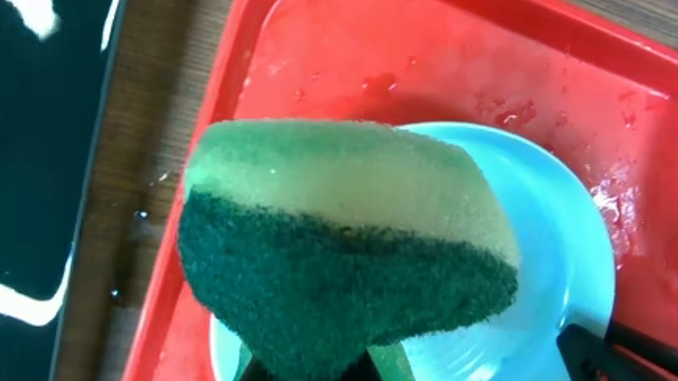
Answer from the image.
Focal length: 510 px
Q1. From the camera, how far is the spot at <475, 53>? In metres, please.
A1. 0.214 m or so.

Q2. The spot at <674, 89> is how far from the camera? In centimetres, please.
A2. Roughly 23.4 cm from the viewpoint.

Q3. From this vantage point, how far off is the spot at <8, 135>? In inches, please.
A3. 7.4 in or so.

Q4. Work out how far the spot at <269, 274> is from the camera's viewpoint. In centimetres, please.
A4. The camera is 6.4 cm from the spot at <269, 274>.

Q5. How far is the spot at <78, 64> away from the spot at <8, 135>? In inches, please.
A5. roughly 1.5 in

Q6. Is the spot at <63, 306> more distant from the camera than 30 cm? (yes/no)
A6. no

